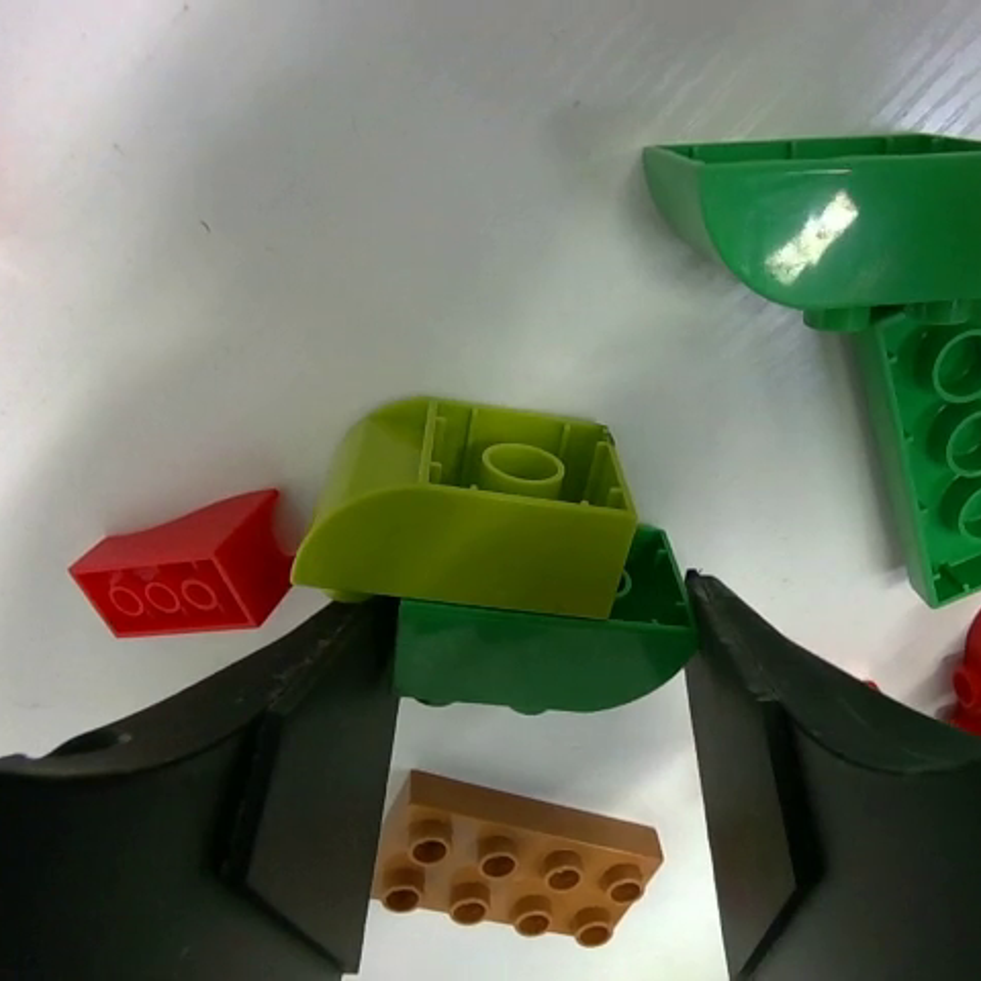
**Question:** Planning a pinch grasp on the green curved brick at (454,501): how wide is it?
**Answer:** ~0.046 metres

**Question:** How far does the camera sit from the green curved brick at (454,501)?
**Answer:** ~0.111 metres

